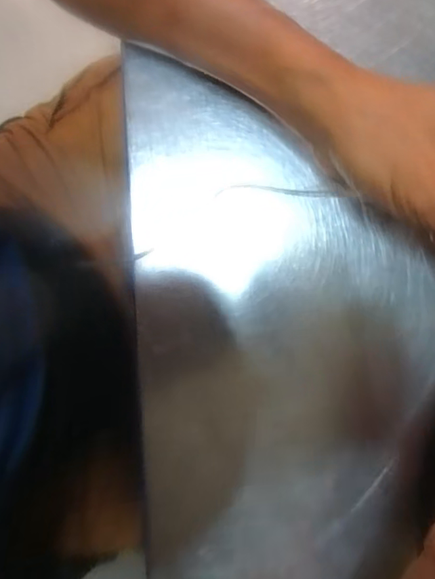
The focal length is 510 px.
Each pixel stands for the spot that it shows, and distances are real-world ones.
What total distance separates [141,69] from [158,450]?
8.49 inches

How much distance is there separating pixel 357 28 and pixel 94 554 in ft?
1.563

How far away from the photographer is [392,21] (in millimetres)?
283

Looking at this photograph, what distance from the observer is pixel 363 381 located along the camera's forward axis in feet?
0.970

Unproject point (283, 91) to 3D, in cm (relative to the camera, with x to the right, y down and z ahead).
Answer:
(3.1, -9.3, 21.7)

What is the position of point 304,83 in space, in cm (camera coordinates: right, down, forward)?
(3.9, -9.3, 20.8)

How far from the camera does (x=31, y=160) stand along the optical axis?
1.584ft

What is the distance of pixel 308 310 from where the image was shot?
30.4 centimetres

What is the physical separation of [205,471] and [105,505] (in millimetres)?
217

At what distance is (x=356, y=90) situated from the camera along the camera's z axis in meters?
0.199

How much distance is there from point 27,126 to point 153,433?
1.122 ft

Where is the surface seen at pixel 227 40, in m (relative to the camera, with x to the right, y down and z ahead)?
(0.005, -0.120, 0.220)

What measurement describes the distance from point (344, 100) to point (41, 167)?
358mm

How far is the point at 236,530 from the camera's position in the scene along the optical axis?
0.301m

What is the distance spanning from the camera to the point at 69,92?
49.4cm

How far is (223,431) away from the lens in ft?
0.997

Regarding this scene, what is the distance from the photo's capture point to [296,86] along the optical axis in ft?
0.692
